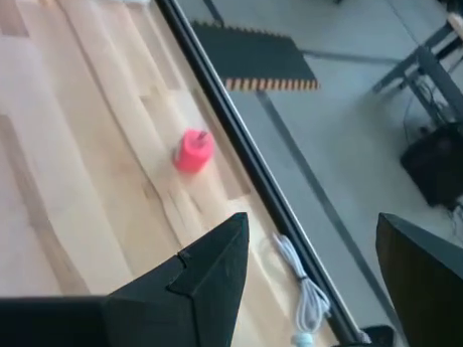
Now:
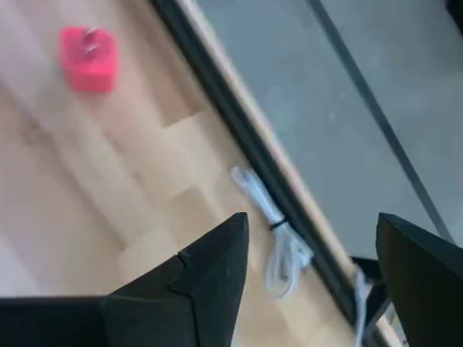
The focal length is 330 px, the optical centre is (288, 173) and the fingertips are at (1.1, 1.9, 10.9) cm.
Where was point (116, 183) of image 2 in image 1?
[196, 232]
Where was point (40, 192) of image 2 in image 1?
[149, 228]
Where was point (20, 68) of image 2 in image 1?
[147, 150]
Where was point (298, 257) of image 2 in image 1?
[320, 302]
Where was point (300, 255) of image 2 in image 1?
[321, 301]
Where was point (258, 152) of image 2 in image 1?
[289, 222]
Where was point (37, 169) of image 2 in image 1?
[149, 213]
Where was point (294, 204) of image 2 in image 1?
[315, 265]
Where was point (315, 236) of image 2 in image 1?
[331, 293]
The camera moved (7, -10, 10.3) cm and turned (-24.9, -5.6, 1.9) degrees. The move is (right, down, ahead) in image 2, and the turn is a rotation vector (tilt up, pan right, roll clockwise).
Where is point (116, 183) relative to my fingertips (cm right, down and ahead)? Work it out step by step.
Same point in image 1: (196, 232)
Lens distortion: small
Corrected for the turn = (196, 232) rotated by (24.9, 5.6, -1.9) degrees = (229, 89)
Disparity in x = 229 − 116 = 113 px
Pixels from centre = 229 − 288 = -59 px
Depth = (focal length × move right − pixels from centre × move ahead) ÷ disparity = (330 × 7 − (-59) × 10.3) ÷ 113 = (2310 − (-607.7)) ÷ 113 = 2917.7 ÷ 113 = 25.8 cm
Right of the camera ≈ -13.6 cm
Down from the camera ≈ 0.8 cm
Offset = (right, down, depth) − fingertips = (-13.6, 0.8, 25.8) − (1.1, 1.9, 10.9) = (-14.7, -1.1, 14.9) cm
Would the fingertips close on that exact spot? no
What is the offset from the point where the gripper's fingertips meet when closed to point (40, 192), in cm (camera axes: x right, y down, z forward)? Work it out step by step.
Same point in image 1: (149, 228)
Lens distortion: small
Corrected for the turn = (149, 228) rotated by (24.9, 5.6, -1.9) degrees = (183, 86)
Disparity in x = 183 − 40 = 143 px
Pixels from centre = 183 − 288 = -105 px
Depth = (focal length × move right − pixels from centre × move ahead) ÷ disparity = (330 × 7 − (-105) × 10.3) ÷ 143 = (2310 − (-1081.5)) ÷ 143 = 3391.5 ÷ 143 = 23.7 cm
Right of the camera ≈ -18.1 cm
Down from the camera ≈ 1.4 cm
Offset = (right, down, depth) − fingertips = (-18.1, 1.4, 23.7) − (1.1, 1.9, 10.9) = (-19.2, -0.5, 12.8) cm
Would the fingertips close on that exact spot? no
